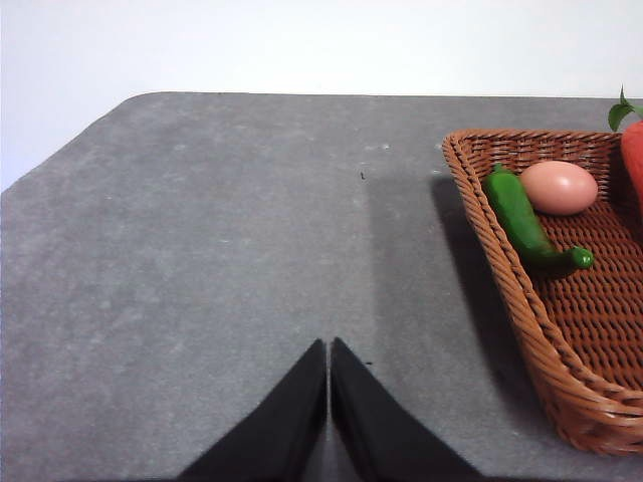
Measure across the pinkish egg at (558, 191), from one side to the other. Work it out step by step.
Physical span ≈ 4.6 cm
Edges: (558, 161), (558, 214)
Span in pixels = 214 - 161 = 53 px
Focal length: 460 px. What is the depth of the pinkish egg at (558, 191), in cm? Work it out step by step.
Distance from the camera = focal length × physical span / span in pixels = 460 × 4.6 / 53 = 39.9 cm
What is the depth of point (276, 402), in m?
0.088
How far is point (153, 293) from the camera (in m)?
0.324
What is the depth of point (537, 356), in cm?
19.2
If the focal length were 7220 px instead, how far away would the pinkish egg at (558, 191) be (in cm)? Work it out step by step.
Distance from the camera = focal length × physical span / span in pixels = 7220 × 4.6 / 53 = 626.6 cm
